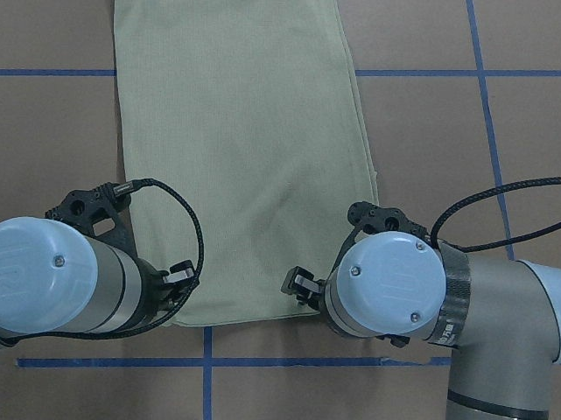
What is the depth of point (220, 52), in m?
0.90
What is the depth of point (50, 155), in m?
0.85
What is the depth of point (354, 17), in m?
0.93
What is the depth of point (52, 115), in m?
0.87
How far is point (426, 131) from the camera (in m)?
0.87
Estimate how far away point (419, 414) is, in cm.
73.7
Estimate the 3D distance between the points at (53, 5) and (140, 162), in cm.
30.7
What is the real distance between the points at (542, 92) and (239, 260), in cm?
50.8
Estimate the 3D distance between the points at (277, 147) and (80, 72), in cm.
30.8
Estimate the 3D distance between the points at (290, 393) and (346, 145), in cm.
33.2
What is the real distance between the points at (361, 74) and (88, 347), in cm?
53.0
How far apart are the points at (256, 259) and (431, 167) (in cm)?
28.0
